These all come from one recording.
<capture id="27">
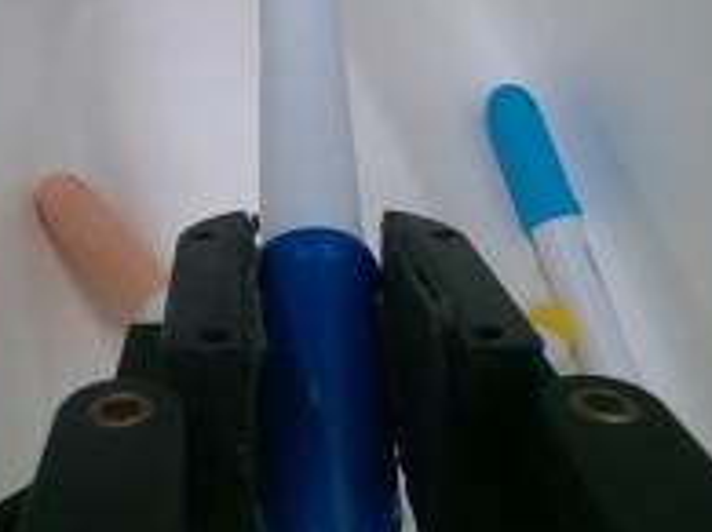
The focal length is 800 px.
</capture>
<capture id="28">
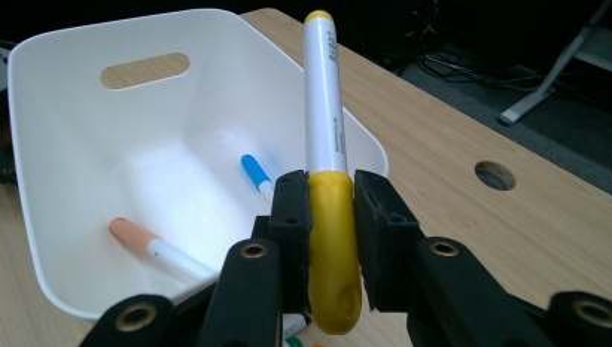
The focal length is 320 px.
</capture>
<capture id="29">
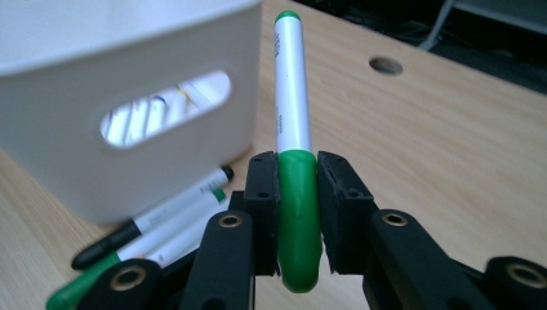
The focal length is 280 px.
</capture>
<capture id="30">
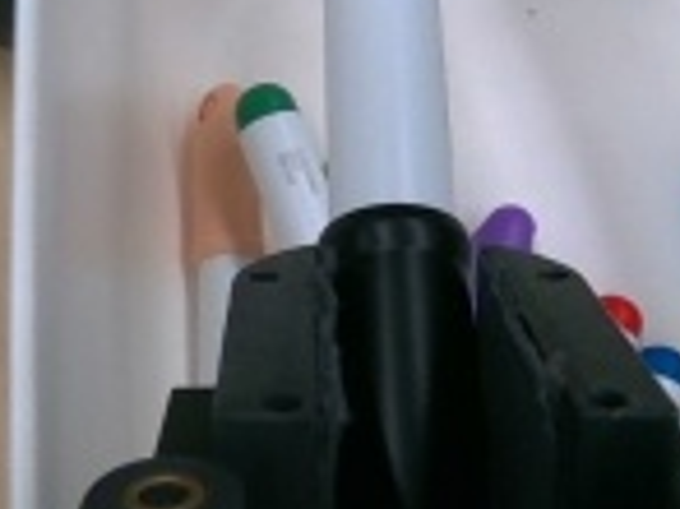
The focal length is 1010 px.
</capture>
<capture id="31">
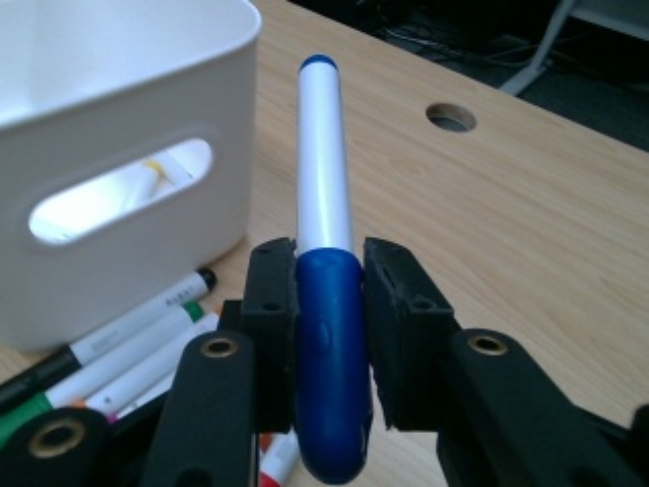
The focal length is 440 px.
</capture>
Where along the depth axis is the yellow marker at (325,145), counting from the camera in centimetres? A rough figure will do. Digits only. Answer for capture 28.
11
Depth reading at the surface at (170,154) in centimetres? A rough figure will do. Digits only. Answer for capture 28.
36
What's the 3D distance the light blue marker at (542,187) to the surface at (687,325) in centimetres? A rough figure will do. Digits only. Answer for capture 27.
5
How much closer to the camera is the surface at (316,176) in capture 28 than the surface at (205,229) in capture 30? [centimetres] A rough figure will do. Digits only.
13
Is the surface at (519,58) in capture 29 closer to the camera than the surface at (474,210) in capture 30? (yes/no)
No.
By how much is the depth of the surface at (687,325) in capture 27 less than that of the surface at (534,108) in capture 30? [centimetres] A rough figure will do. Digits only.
4
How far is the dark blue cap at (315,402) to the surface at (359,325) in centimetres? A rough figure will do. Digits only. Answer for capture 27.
1
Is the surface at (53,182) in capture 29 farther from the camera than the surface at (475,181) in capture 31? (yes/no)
No.
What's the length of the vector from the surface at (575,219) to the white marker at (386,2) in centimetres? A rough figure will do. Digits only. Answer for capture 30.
16
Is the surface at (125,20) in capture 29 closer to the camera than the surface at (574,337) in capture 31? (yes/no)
No.
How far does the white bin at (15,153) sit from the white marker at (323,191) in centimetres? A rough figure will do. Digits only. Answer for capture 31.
10
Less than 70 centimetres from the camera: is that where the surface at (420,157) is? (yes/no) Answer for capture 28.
Yes.
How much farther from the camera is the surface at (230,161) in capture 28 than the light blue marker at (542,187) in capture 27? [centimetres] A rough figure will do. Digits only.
13
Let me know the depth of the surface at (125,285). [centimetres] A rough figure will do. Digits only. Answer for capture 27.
20
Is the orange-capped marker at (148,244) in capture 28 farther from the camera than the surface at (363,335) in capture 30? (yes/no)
Yes.
